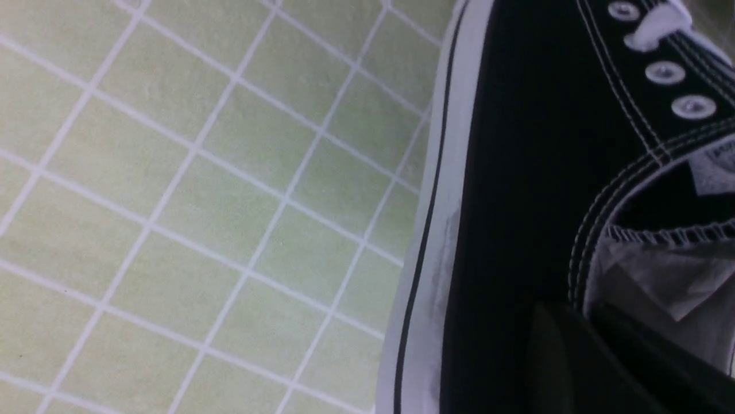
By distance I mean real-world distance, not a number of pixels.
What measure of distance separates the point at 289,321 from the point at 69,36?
6.28 inches

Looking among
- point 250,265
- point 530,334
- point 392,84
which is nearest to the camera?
point 530,334

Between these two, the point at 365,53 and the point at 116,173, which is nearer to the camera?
the point at 116,173

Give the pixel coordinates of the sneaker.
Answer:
[517, 173]

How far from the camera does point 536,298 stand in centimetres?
11.8

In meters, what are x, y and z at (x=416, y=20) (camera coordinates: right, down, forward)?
(0.025, -0.107, 0.288)

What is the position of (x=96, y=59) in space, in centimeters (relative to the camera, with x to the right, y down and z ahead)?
(-11.7, -6.6, 22.3)

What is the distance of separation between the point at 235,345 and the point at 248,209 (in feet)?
0.214

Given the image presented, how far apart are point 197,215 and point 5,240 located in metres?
0.075

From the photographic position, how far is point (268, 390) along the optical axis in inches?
10.01

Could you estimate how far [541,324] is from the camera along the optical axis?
0.108m

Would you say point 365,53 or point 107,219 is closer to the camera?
point 107,219

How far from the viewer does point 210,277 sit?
24.3 centimetres

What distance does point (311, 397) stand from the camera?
26.3 cm

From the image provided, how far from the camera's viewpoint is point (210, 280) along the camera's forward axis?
243 mm

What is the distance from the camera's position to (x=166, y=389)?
23.6 centimetres

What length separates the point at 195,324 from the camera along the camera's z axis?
240 millimetres
